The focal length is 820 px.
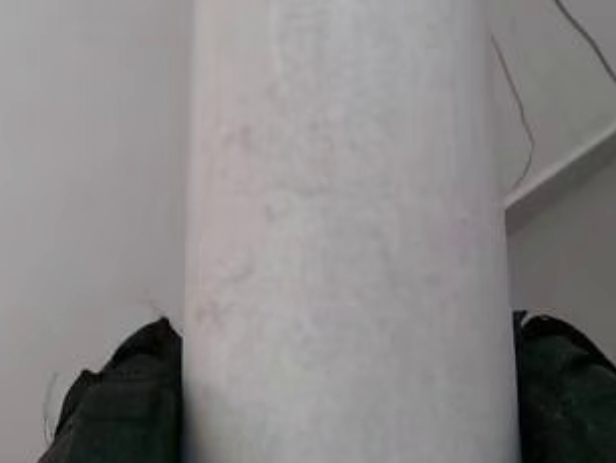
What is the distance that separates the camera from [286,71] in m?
0.08

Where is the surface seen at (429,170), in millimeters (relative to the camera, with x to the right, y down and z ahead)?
(11, -6, 78)

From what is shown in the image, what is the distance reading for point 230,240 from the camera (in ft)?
0.26

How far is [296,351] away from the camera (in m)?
0.07

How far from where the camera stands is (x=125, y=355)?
89 millimetres

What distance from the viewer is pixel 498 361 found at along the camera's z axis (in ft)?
0.26

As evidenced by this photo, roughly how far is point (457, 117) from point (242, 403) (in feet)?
0.11

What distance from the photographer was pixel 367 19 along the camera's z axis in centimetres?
8.0

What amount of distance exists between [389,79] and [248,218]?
19mm

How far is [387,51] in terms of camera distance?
79 mm

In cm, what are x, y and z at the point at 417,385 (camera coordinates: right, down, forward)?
(1.0, 1.4, 7.3)

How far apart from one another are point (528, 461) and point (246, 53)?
0.159 feet

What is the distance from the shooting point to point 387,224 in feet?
0.25

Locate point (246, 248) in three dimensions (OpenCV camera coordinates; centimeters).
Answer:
(-0.6, 0.2, 7.8)

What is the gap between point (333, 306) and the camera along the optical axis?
0.07 m
